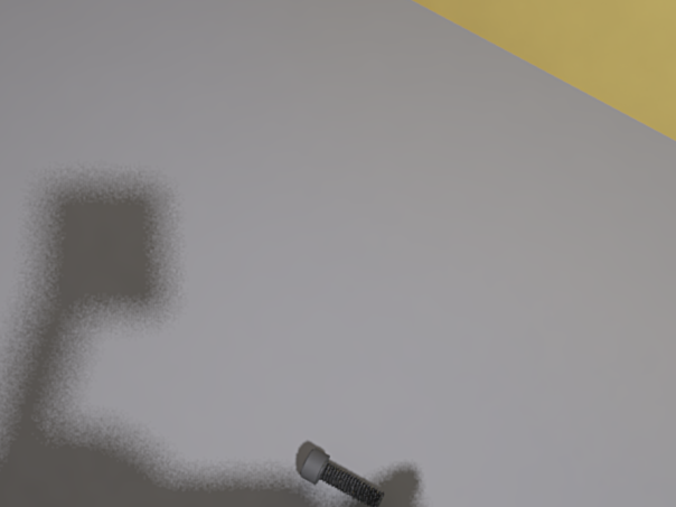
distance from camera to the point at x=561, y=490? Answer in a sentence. It's 208 mm away.
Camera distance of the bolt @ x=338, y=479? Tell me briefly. Looks like 199 mm.
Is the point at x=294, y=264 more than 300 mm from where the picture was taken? No.
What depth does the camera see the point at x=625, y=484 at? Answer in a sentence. It's 211 mm away.
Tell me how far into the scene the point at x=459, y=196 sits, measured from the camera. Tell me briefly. Estimated at 289 mm.
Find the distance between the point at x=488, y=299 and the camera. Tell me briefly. Close to 254 mm.
